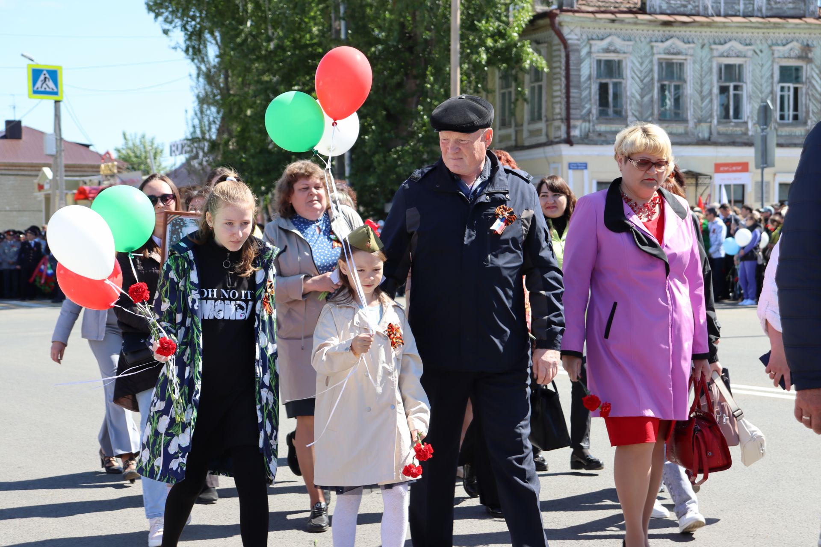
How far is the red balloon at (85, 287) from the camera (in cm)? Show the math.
Edges: (56, 278), (122, 278)
Real size ≈ 33.8 cm
Size in the image = 122 - 56 = 66 px
Focal length ≈ 920 px
Depth = focal length * real size / size in the image = 920 * 33.8 / 66 = 471.2 cm
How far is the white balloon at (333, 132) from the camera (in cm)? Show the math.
Edges: (313, 148), (356, 114)
Real size ≈ 31.3 cm
Size in the image = sqrt((356 - 313)^2 + (148 - 114)^2) = 55 px
Depth = focal length * real size / size in the image = 920 * 31.3 / 55 = 523.6 cm
